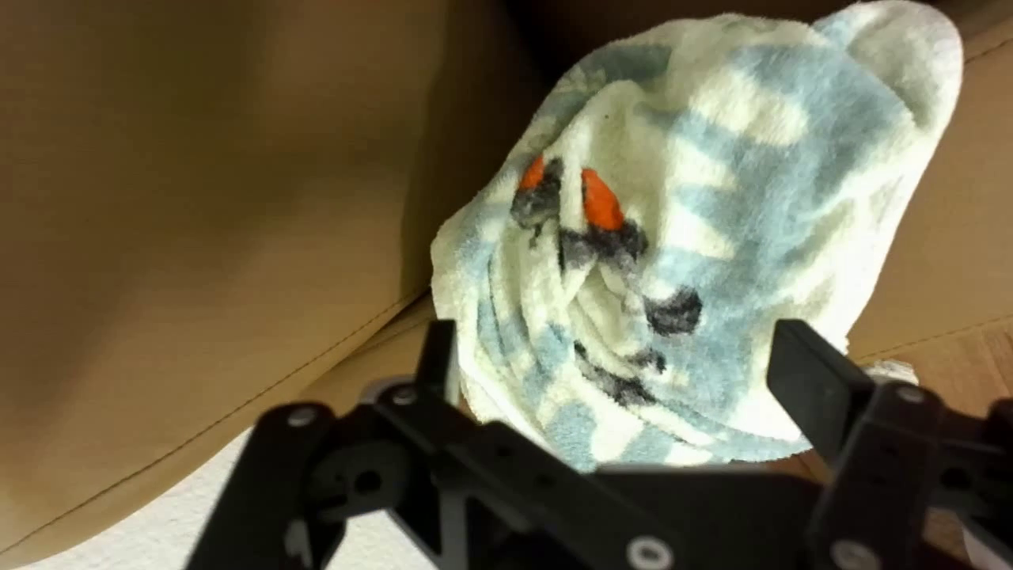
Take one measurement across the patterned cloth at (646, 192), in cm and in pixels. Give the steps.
Actual size ≈ 15.1 cm
Edge pixels: (520, 138), (873, 289)
Size in pixels = √((873 − 520)² + (289 − 138)²) = 384 px
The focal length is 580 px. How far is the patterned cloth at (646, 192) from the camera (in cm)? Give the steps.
Distance = focal length × actual size / size in pixels = 580 × 15.1 / 384 = 22.8 cm
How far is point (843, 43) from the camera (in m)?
0.195
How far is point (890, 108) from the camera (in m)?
0.183
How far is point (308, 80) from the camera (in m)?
0.272
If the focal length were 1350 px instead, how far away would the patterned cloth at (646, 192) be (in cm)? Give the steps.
Distance = focal length × actual size / size in pixels = 1350 × 15.1 / 384 = 53.1 cm
